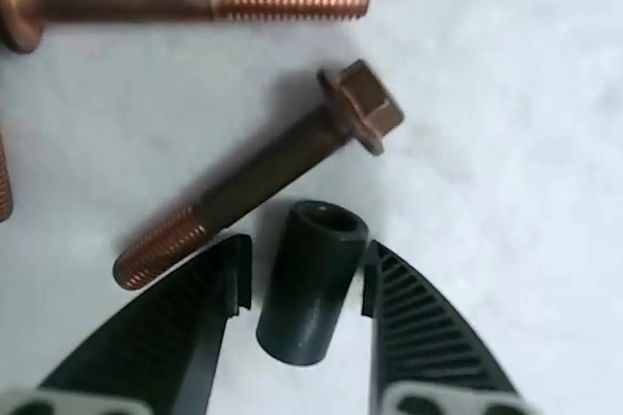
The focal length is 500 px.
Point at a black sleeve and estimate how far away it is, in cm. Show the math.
Pixel: (313, 283)
Edges: (289, 364), (335, 205)
Size in the image = sqrt((335 - 289)^2 + (364 - 205)^2) = 166 px
Physical size: about 4.1 cm
Depth = focal length * physical size / size in the image = 500 * 4.1 / 166 = 12.3 cm
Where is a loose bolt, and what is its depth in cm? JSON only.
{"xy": [264, 176], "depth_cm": 11.6}
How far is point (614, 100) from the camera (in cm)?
11.5
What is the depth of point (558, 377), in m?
0.147
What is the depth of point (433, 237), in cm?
13.1
